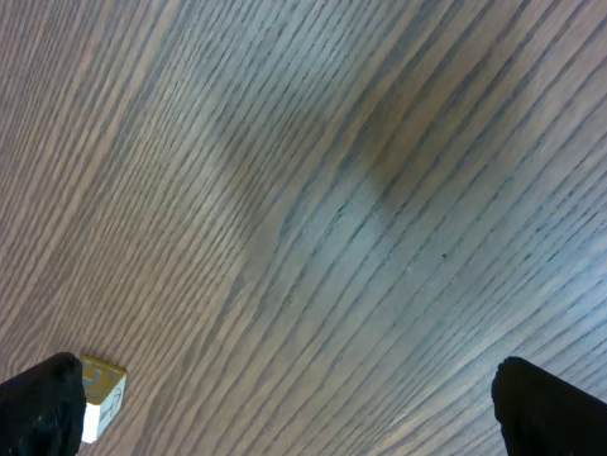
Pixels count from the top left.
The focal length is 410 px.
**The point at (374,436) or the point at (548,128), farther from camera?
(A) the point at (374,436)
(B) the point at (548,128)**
A

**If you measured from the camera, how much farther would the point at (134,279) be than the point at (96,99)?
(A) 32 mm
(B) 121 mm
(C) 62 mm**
A

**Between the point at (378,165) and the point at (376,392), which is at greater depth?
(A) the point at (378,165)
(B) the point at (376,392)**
B

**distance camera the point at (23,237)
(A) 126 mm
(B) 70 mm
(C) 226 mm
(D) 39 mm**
C

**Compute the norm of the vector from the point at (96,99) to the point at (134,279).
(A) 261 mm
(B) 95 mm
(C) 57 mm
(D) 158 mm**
B

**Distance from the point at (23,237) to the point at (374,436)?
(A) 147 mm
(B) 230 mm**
B

